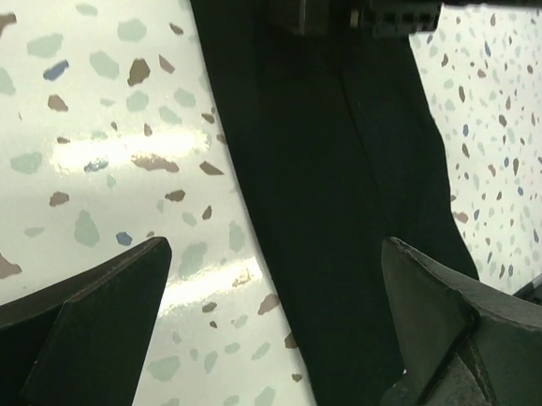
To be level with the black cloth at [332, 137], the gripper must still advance one hundred sixty millimetres.
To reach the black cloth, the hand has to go right.
